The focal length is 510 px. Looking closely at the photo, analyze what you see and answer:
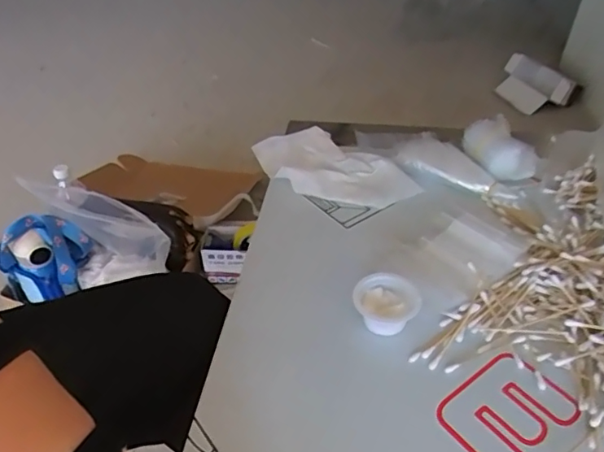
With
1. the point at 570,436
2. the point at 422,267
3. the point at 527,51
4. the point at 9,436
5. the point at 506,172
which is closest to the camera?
the point at 9,436

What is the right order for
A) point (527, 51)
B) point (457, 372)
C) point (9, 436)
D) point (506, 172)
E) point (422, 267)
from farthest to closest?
point (527, 51) → point (506, 172) → point (422, 267) → point (457, 372) → point (9, 436)

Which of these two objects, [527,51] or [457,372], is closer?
[457,372]

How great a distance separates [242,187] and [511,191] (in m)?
0.84

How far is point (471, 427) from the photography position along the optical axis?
361 millimetres

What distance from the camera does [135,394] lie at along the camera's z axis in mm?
435

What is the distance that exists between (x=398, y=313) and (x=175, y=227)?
690 millimetres

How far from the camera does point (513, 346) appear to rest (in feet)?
1.32

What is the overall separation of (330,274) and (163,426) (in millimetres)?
203

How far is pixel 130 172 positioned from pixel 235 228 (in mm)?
452

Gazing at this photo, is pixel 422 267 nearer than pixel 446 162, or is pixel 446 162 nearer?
pixel 422 267

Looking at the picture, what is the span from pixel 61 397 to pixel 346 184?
36.7 cm

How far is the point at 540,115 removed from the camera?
62.54 inches

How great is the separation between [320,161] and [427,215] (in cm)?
14.6

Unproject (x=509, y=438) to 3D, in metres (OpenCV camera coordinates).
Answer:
(0.145, 0.149, 0.354)

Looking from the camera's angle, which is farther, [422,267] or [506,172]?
[506,172]

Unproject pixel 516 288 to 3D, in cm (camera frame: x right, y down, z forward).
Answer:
(18.7, 5.4, 44.1)

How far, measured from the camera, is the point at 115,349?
1.456 feet

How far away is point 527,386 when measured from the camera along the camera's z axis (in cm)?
38.0

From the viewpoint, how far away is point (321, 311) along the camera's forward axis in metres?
0.47

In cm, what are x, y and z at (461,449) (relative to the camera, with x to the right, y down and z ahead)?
(11.0, 15.5, 35.0)

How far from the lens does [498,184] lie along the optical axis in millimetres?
543

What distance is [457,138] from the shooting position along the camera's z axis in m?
0.61
